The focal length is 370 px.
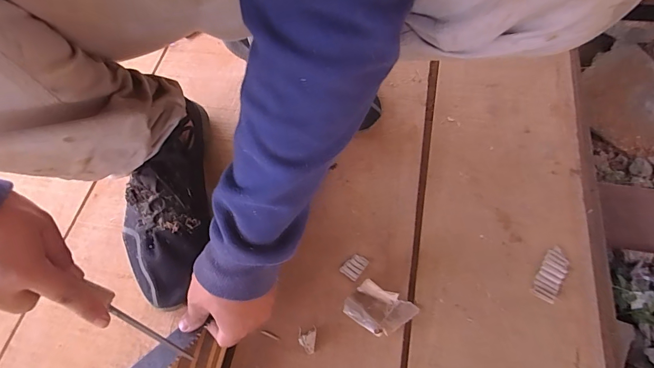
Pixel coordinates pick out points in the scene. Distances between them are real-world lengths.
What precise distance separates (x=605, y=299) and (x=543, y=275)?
0.069 metres

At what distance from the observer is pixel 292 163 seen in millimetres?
261

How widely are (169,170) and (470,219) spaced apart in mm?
357

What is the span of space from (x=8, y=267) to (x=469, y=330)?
0.423 meters

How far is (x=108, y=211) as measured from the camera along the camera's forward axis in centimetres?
45.9

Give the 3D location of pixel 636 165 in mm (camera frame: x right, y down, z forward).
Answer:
(1165, -69, 1392)

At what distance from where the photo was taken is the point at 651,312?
1.140 metres

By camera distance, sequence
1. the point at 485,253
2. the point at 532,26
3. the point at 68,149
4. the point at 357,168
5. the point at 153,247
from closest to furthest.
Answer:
the point at 532,26
the point at 68,149
the point at 153,247
the point at 485,253
the point at 357,168

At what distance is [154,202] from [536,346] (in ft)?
1.418

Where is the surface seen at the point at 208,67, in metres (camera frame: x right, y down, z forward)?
(-0.180, -0.177, 0.563)

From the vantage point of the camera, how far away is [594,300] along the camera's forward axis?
1.326ft

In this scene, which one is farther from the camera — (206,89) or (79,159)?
(206,89)

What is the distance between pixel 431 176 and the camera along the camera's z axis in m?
0.501

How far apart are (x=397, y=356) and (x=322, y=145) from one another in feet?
0.869

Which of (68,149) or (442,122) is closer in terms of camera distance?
(68,149)

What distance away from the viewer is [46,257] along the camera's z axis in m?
0.303

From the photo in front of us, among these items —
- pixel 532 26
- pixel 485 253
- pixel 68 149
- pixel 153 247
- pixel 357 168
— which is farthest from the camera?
pixel 357 168

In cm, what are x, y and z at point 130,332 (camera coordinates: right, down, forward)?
(-20.7, 15.7, 38.9)

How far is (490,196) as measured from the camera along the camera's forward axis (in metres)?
0.470

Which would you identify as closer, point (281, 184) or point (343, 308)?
point (281, 184)

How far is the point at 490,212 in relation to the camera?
0.462 metres

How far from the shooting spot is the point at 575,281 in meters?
0.412

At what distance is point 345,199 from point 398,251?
10.0 centimetres
